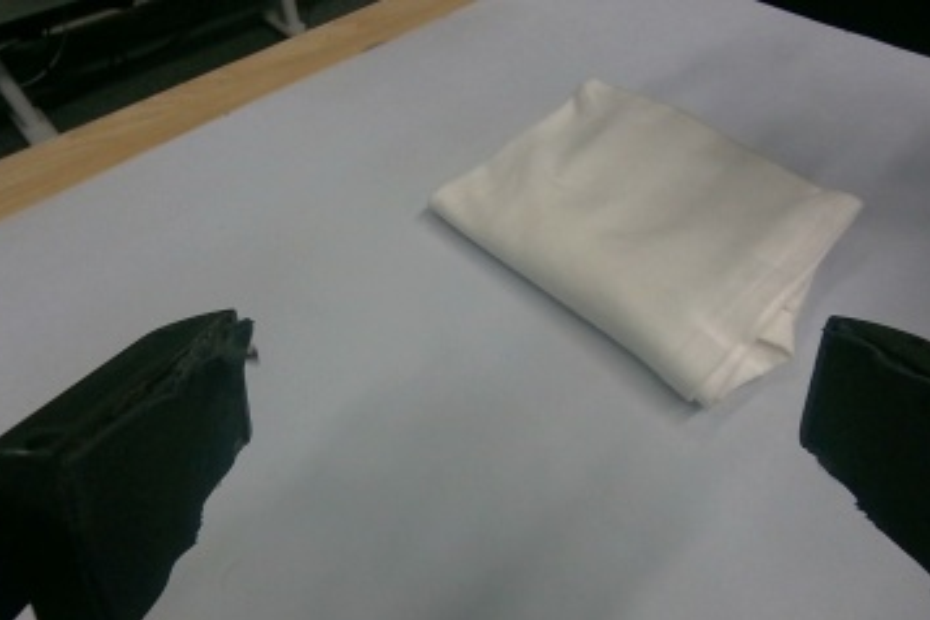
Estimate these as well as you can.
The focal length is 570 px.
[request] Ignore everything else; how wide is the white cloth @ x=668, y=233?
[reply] 169 millimeters or so.
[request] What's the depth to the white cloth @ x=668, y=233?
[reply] 268 millimeters from the camera.
